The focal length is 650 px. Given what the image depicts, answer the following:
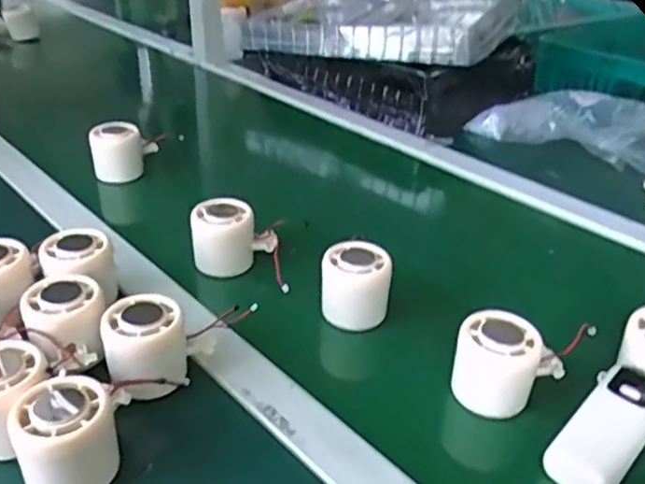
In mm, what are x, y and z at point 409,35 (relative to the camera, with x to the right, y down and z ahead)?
(125, -298, 942)

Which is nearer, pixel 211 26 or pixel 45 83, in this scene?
pixel 211 26

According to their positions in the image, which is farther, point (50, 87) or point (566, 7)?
point (566, 7)

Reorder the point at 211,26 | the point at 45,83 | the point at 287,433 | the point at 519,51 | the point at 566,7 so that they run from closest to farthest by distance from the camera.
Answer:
1. the point at 287,433
2. the point at 519,51
3. the point at 211,26
4. the point at 45,83
5. the point at 566,7

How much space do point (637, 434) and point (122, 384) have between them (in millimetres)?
335

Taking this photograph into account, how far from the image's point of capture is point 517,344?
0.448 m

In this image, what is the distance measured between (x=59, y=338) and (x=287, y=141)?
0.727 metres

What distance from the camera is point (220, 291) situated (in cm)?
60.2

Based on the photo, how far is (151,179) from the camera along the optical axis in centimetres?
76.7

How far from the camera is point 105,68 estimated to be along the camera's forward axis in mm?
1474

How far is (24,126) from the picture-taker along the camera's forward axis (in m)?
1.476

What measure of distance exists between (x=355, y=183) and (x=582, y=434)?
651 millimetres

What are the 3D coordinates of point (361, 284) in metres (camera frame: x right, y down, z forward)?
(0.031, 0.034, 0.519)

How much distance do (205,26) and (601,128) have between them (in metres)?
0.765

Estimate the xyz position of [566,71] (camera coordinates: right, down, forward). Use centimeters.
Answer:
(42.8, -30.0, 114.8)

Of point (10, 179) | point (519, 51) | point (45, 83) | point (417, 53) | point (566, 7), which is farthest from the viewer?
point (566, 7)

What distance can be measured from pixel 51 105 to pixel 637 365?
4.486 feet

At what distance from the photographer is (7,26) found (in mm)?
1288

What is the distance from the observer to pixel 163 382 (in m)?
0.452

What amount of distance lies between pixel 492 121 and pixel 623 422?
1.864 ft

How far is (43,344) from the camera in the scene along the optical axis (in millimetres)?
456

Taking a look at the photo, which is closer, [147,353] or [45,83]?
[147,353]

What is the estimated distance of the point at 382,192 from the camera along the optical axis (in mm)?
1016
